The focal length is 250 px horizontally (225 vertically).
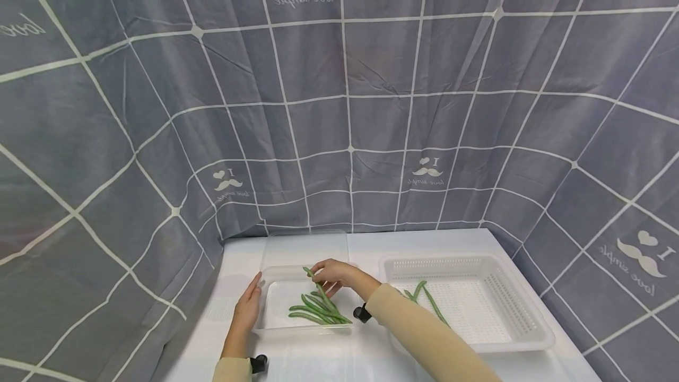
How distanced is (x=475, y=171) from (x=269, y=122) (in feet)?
2.010

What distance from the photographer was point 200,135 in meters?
0.635

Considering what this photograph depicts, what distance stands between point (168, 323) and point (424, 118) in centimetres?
79.8

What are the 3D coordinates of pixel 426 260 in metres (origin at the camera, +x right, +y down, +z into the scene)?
(0.236, 0.222, 0.709)

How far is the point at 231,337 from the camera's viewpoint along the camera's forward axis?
1.741 feet

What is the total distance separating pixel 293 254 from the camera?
2.765ft

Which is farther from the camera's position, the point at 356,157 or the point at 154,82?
the point at 356,157

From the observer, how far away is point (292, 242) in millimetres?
890

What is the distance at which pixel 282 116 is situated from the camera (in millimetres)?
618

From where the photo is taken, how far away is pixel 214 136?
2.151 ft

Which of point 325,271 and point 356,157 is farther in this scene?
point 356,157

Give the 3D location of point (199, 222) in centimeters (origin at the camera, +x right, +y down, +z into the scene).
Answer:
(-39.6, 9.9, 69.2)

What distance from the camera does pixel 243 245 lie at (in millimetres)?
884

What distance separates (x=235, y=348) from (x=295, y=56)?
2.245 ft

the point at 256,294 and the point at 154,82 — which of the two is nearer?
the point at 154,82

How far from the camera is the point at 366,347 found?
61.9cm

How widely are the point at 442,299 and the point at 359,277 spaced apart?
1.063ft

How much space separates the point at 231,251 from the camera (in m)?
0.870

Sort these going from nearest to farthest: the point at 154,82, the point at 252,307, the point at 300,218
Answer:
1. the point at 154,82
2. the point at 252,307
3. the point at 300,218

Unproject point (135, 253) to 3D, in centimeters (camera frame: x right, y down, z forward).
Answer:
(-37.5, 12.7, 45.3)

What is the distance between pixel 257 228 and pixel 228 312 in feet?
0.962

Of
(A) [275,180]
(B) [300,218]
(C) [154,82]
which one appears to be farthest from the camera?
(B) [300,218]

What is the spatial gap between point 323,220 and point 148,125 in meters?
0.567
